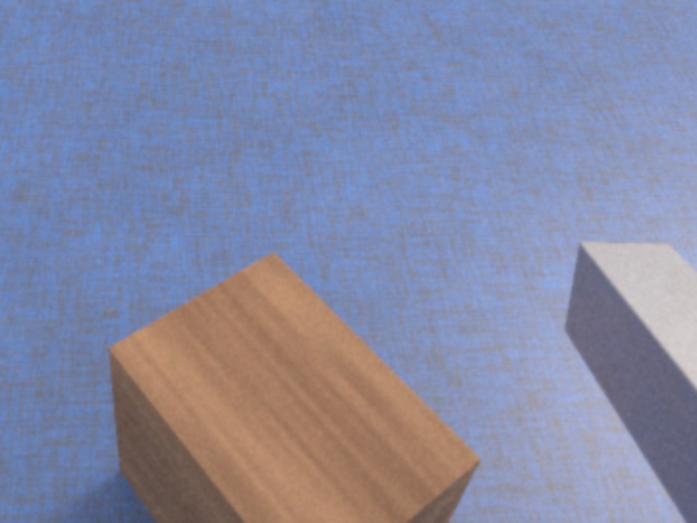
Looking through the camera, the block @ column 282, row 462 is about 20.9 centimeters away.
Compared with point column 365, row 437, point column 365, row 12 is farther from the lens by 21.8 centimeters.
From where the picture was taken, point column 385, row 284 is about 32.9 centimeters away.
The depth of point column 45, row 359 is 28.9 centimeters.
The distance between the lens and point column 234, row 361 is 22.3 centimeters.
